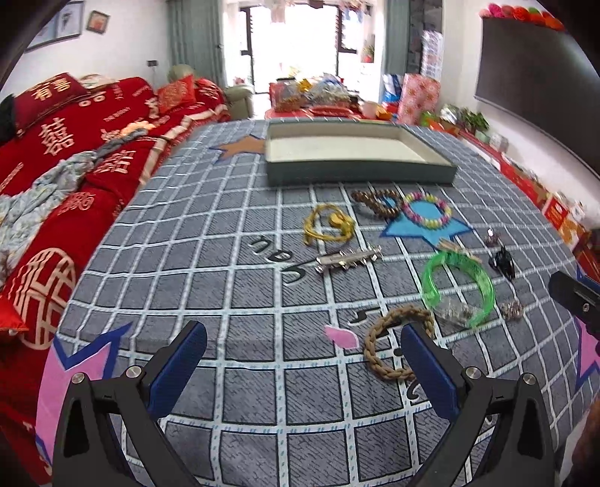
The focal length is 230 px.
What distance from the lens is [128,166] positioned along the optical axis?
0.738m

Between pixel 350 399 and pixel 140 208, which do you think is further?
pixel 140 208

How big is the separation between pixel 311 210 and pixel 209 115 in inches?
75.09

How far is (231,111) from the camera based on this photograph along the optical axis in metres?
2.069

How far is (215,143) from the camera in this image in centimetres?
42.3

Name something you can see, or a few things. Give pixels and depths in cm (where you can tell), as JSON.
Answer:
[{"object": "braided brown bracelet", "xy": [394, 344]}, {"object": "cluttered red table", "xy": [319, 97], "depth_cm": 114.4}, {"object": "gold chain", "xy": [328, 226]}, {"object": "pastel bead bracelet", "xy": [428, 209]}, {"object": "green bangle", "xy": [455, 288]}, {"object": "silver hair clip", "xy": [348, 258], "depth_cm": 18.9}]

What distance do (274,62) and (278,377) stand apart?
5017 mm

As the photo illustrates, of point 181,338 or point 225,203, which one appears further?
point 225,203

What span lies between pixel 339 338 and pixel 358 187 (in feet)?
0.656

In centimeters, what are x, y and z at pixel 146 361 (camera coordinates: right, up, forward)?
(-11.4, -7.7, 12.8)

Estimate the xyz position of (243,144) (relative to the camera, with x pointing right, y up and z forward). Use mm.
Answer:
(-115, 219, 405)

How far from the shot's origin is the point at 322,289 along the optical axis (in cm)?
17.6

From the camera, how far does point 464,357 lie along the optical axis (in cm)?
12.8

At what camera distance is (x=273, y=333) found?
0.492 ft

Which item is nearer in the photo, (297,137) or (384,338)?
(384,338)

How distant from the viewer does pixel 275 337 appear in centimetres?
14.8

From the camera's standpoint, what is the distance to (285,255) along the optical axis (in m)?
0.200

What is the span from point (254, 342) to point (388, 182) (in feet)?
0.859
